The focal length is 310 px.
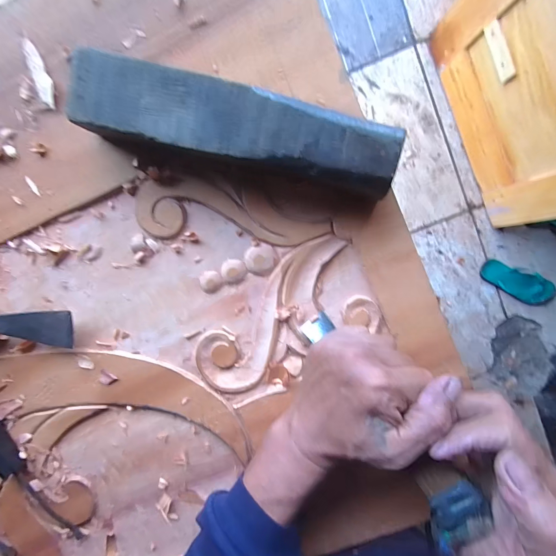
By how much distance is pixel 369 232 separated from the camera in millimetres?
280

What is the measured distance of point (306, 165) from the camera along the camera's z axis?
9.38 inches

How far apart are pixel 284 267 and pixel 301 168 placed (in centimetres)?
8.9

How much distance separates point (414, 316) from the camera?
288 millimetres

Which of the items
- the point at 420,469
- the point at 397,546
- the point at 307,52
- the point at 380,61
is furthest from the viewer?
the point at 380,61

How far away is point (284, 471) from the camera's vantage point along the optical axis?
0.811 feet

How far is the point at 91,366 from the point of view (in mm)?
307

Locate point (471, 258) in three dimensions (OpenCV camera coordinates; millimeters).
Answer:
(710, -73, 1152)

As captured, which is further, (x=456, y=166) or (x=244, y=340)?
(x=456, y=166)

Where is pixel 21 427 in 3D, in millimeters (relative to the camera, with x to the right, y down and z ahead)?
(-259, 151, 318)

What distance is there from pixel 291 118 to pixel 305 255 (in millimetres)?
112

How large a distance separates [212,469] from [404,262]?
0.904 feet

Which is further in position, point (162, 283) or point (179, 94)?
point (162, 283)

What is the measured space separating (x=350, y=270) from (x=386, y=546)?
10.76 inches

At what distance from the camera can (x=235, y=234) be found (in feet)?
0.952

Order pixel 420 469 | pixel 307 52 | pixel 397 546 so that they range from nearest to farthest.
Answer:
1. pixel 420 469
2. pixel 307 52
3. pixel 397 546

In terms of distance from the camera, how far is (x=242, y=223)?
288 millimetres

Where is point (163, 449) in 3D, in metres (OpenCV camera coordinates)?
(-0.115, 0.172, 0.315)

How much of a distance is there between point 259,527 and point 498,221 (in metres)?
1.217

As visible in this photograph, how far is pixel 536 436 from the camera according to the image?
4.016ft

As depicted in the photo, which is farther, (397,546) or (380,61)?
(380,61)

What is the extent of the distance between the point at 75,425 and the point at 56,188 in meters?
0.235

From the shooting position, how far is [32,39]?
0.274 m
